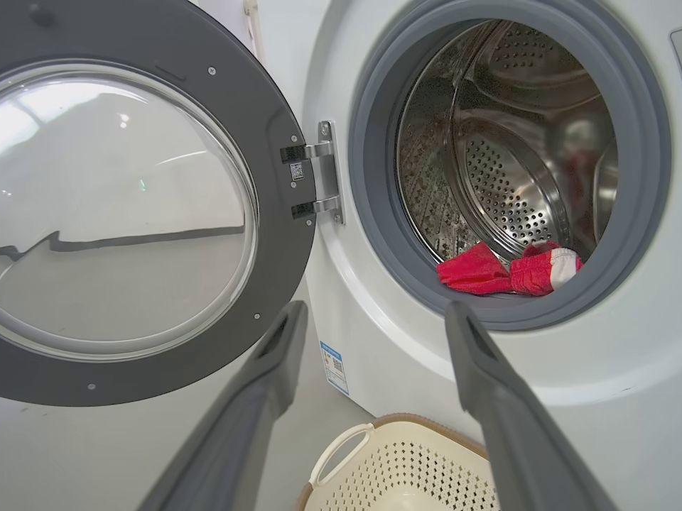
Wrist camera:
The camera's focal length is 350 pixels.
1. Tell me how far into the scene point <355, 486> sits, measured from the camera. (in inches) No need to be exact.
18 in
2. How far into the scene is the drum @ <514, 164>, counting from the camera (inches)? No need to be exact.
24 in
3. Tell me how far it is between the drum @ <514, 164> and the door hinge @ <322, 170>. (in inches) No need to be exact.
15 in
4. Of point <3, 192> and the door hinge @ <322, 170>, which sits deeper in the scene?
the door hinge @ <322, 170>
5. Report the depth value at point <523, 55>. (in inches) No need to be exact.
20 in
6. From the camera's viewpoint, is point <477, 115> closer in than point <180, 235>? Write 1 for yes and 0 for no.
0
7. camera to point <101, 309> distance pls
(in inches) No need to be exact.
15 in
